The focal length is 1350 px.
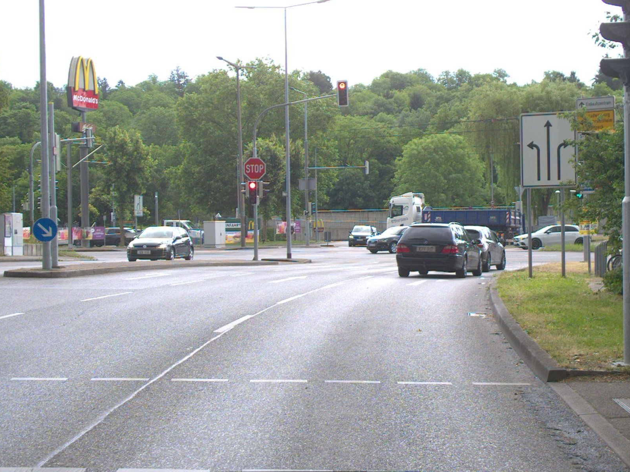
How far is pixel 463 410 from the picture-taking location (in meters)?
10.5

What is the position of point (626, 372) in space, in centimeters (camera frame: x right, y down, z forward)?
(273, 119, 1185)

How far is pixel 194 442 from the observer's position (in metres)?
8.82

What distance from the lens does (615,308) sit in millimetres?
19959

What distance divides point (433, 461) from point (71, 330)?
367 inches

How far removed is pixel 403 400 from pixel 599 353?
3092 mm

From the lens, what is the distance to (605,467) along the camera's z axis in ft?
26.9

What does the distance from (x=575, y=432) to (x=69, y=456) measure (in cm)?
348

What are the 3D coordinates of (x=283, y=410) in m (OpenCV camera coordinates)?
(-0.24, 1.32, 10.24)

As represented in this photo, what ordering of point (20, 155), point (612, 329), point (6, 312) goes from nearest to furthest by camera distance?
point (612, 329), point (6, 312), point (20, 155)

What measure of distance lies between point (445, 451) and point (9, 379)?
479 centimetres

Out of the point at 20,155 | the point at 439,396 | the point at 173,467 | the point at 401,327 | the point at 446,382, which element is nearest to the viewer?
the point at 173,467

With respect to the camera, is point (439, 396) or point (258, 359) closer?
point (439, 396)

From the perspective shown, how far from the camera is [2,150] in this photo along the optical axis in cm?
5696

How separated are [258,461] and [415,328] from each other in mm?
9937

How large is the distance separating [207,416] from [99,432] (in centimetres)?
97

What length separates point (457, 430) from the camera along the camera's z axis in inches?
374

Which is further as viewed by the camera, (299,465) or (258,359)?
(258,359)

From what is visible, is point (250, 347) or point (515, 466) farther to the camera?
point (250, 347)

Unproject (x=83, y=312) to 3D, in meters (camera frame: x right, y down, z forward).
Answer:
(-3.42, 1.11, 19.91)

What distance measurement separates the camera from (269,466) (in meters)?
8.07

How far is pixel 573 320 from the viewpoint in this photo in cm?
1716

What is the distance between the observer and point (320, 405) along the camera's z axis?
10.6m
